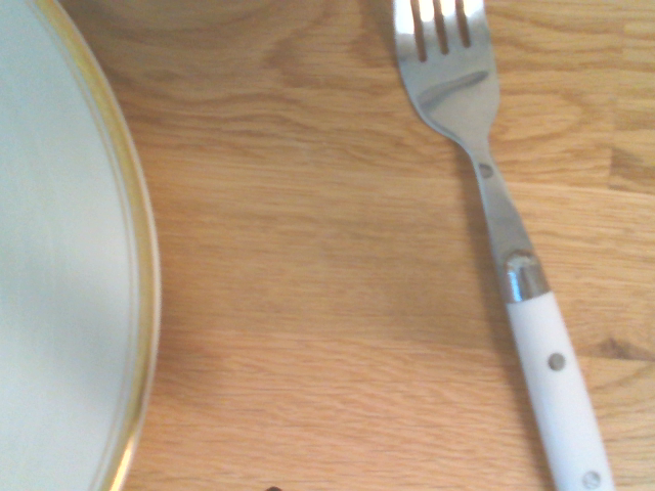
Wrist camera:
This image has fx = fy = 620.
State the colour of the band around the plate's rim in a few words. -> Gold
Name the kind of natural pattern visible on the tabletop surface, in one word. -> Woodgrain
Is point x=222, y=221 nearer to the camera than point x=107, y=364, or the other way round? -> point x=107, y=364
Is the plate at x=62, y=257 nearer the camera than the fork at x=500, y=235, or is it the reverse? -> the plate
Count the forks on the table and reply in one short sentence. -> There is one fork.
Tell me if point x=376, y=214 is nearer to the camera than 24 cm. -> yes
